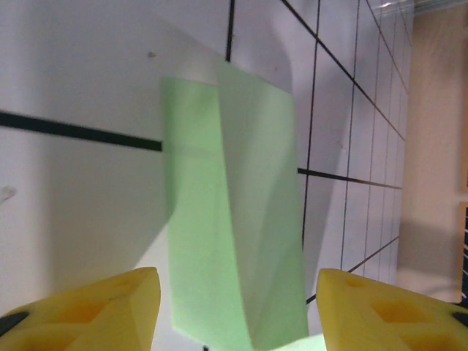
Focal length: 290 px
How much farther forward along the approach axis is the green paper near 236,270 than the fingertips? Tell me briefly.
Something like 1.7 inches.
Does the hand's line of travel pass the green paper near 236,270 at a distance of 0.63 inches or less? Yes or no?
no
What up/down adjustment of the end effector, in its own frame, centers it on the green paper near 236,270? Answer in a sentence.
Go 1.4 inches down.
